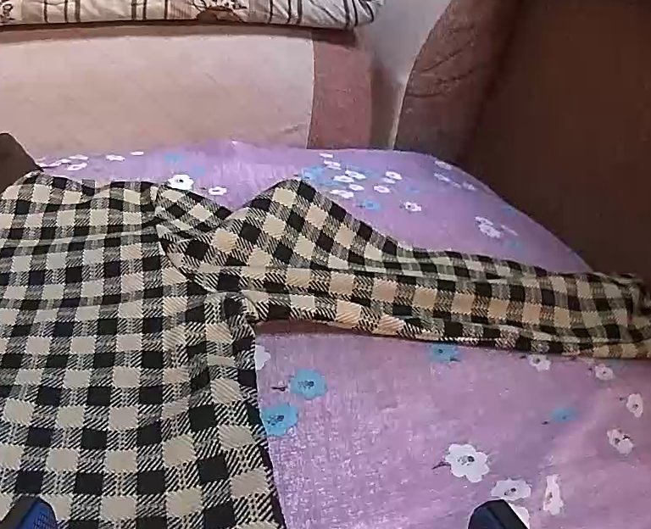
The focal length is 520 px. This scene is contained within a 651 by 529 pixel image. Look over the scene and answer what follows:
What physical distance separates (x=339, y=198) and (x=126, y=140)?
11.58 inches

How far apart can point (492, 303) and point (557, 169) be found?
0.345 meters

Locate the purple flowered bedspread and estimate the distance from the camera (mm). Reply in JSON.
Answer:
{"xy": [567, 490], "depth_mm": 224}

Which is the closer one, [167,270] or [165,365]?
[165,365]

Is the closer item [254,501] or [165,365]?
[254,501]

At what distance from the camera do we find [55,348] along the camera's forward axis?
0.257 metres

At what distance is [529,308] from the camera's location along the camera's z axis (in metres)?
0.358

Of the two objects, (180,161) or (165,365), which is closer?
(165,365)

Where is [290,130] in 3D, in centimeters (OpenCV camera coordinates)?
(-4.4, -18.2, 69.0)

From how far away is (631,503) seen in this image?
0.220 m

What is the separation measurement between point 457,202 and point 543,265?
0.138 meters

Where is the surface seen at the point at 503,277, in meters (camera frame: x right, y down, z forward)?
(0.143, 0.007, 0.403)

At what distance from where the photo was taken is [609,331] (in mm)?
357

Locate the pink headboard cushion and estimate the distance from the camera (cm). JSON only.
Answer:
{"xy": [84, 91], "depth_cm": 57.8}

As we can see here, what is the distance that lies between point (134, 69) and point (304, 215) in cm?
37.0

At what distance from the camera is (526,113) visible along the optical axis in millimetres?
666

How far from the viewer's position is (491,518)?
9.7 centimetres

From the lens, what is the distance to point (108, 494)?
181 millimetres

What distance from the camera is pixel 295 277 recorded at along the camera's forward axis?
1.101 feet
